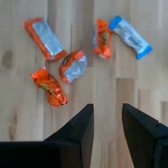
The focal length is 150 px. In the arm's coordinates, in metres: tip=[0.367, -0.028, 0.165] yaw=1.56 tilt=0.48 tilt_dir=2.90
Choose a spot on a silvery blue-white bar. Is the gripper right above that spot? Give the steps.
Silvery blue-white bar: pixel (130, 39)
Going straight down, the gripper lands at: (90, 103)
Gap right in the picture ≈ 0.073 m
Gap up in the picture ≈ 0.122 m
Picture right, in the arm's axes = (cos(yaw), sin(yaw)) = (cos(1.56), sin(1.56)) = (0.011, 1.000)
Picture up, in the arm's axes = (-sin(yaw), cos(yaw)) = (-1.000, 0.011)
Move = gap right × picture right + gap up × picture up = 0.073 × (0.011, 1.000) + 0.122 × (-1.000, 0.011) = (-0.121, 0.074) m
Goal = tip + move = (0.367, -0.028) + (-0.121, 0.074) = (0.246, 0.046) m
Distance to move = √((-0.121)² + 0.074²) = 0.142 m
Lined up (within 0.02 m)? 0.142 ≥ 0.02, so no
